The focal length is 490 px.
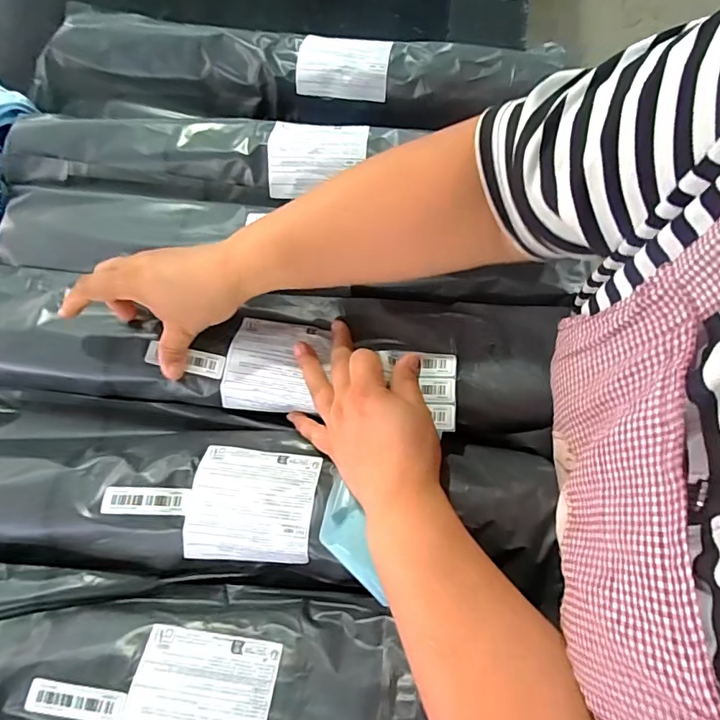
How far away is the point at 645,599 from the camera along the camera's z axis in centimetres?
21.7

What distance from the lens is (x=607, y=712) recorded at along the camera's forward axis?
24.4 centimetres

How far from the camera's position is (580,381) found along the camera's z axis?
0.300m

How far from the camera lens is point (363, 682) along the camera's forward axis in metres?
0.372

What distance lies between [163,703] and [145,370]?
0.249 meters

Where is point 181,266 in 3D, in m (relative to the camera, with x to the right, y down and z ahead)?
(-0.136, -0.073, 0.383)

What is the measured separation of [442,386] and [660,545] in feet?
0.713

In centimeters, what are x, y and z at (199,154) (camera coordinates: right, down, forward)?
(-16.7, -21.5, 51.1)

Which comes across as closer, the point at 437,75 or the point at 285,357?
the point at 285,357

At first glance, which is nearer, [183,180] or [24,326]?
[24,326]

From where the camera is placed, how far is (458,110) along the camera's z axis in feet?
1.738

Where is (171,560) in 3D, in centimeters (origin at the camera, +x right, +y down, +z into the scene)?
(-15.2, 16.1, 42.5)

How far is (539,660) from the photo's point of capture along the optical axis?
0.960ft

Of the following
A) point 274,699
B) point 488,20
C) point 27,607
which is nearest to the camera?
point 274,699

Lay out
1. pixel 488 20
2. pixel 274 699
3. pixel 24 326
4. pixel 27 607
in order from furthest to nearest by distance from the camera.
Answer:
pixel 488 20, pixel 24 326, pixel 27 607, pixel 274 699

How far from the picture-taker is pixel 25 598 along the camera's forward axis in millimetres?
409

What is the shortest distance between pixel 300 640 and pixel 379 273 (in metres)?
0.286

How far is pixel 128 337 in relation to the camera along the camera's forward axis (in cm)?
45.9

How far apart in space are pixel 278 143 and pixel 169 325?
0.222 meters

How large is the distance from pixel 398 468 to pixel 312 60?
0.450 m

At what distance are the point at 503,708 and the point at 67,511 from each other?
34.3 centimetres

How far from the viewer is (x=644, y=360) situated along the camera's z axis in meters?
0.248

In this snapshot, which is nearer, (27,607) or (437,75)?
(27,607)
